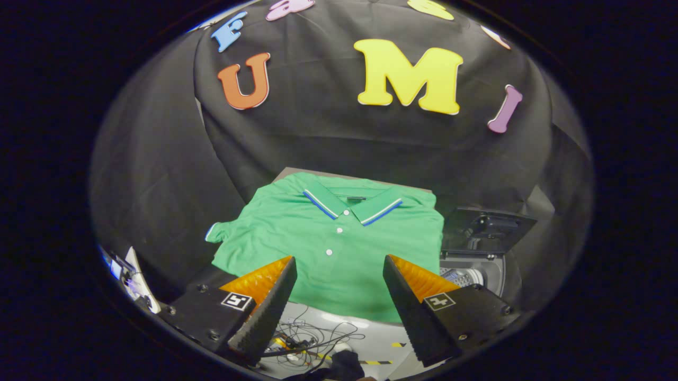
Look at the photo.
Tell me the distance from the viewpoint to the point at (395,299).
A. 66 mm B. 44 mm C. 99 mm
C
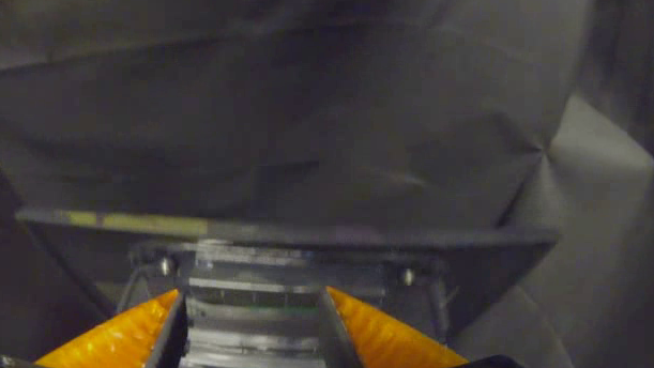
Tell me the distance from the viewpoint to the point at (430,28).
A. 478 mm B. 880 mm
A
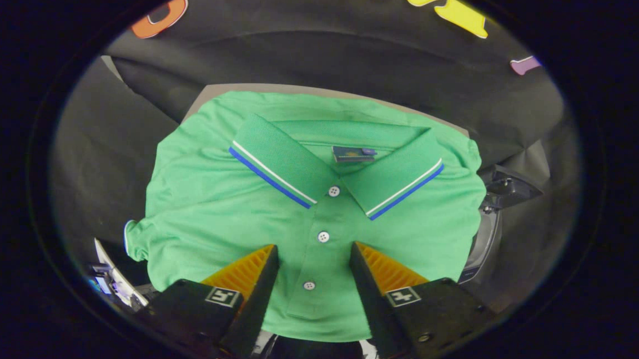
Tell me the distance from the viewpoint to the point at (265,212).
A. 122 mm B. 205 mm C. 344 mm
A
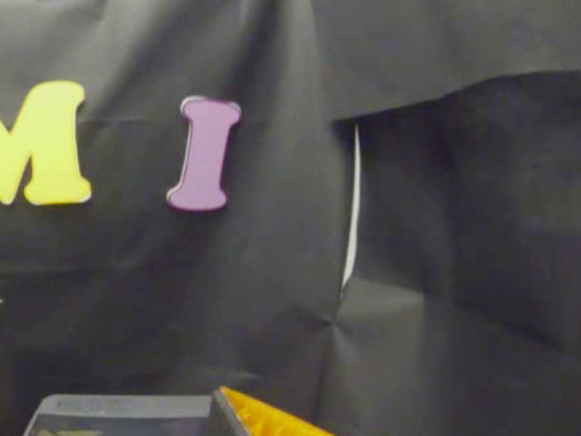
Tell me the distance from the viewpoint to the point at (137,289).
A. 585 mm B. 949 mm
B
